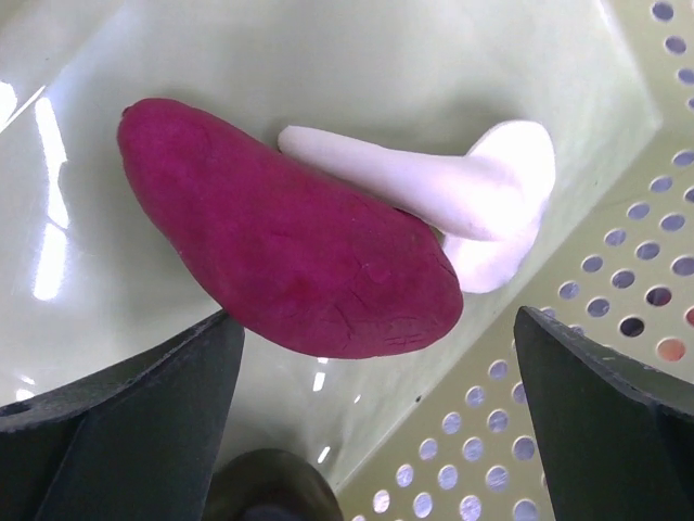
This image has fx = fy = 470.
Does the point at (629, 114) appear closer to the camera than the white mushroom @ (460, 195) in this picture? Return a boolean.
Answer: False
